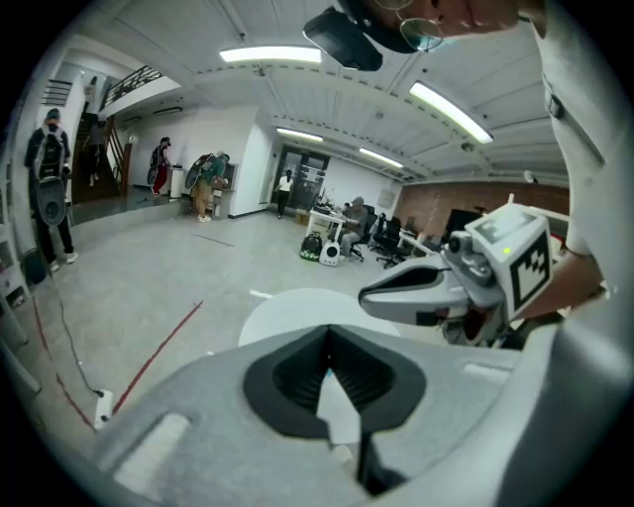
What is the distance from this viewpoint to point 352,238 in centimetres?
253.4

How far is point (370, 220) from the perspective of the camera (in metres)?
2.852

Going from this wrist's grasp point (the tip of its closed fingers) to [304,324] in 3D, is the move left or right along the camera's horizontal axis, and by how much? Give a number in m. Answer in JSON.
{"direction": "left", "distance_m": 0.062}

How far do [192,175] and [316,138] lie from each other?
8.635 feet

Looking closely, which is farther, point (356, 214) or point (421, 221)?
point (421, 221)

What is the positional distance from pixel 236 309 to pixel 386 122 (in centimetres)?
354.1

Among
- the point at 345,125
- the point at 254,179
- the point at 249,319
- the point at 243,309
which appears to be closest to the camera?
the point at 249,319

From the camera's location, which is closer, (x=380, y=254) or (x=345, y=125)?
(x=345, y=125)

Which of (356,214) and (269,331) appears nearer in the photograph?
(269,331)

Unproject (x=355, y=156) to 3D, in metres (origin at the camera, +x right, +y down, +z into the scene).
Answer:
(0.997, -2.881, 4.003)

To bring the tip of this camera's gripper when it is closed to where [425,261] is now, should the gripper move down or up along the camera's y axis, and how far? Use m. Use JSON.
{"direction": "up", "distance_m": 0.042}

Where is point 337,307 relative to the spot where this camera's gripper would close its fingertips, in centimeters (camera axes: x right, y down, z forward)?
(4.9, 15.3, 42.6)

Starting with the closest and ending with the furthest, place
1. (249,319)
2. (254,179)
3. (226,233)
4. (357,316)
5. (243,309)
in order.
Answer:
(249,319) → (357,316) → (243,309) → (226,233) → (254,179)

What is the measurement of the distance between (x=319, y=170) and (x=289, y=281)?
13.108ft

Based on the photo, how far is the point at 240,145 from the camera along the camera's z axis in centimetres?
248.6

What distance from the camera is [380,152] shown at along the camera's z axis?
10.558ft

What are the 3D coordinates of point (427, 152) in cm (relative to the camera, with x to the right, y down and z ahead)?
(225.7, -215.4, 244.4)

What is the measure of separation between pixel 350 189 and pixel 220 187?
3550mm

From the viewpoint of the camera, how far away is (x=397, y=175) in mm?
4206

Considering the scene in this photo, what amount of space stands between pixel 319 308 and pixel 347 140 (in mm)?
3982

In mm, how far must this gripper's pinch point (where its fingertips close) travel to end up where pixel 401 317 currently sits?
71

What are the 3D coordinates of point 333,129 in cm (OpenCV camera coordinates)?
(27.1, -295.7, 297.9)

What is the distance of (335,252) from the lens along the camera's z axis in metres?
2.194

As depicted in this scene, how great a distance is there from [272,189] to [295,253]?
3.219 m

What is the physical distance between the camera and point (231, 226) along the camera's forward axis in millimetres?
2559

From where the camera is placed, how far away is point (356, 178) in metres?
4.335

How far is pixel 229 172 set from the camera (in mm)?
2614
